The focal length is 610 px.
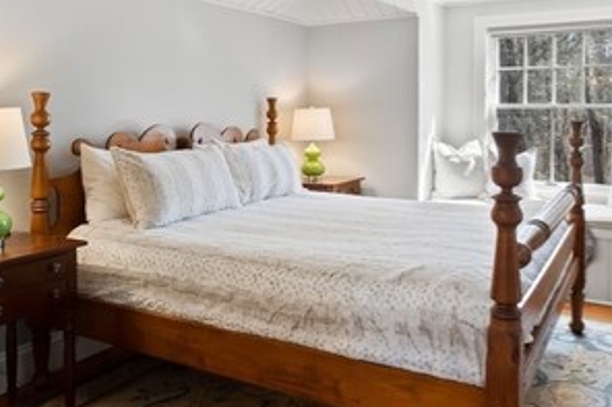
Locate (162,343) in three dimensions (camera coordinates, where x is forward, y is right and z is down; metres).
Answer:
(2.78, -0.62, 0.59)

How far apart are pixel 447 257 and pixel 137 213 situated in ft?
4.99

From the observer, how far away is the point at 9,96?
3.07 m

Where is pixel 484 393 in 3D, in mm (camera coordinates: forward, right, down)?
(2088, 572, 593)

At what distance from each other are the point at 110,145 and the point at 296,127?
6.68 feet

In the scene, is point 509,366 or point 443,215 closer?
point 509,366

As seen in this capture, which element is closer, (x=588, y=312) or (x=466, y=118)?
(x=588, y=312)

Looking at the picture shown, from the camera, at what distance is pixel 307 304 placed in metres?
2.42

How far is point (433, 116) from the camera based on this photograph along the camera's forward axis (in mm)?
5474

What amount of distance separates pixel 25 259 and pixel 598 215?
3.85m

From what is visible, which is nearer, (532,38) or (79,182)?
(79,182)

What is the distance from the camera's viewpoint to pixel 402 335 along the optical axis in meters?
2.24

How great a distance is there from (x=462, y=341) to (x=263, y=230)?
1.25 m

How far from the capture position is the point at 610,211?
15.4 ft

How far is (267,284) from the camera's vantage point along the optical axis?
2.52 m

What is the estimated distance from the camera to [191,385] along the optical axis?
3305 millimetres

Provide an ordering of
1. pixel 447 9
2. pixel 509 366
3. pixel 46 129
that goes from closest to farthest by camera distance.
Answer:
pixel 509 366 < pixel 46 129 < pixel 447 9

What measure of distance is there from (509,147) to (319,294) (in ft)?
3.03

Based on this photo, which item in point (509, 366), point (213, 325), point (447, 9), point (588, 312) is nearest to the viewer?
point (509, 366)

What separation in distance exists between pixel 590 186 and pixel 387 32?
2.12 metres

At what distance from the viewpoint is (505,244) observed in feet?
6.48

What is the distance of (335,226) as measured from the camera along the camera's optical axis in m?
3.22

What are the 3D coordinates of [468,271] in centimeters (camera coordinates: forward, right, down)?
(231, 59, 24)
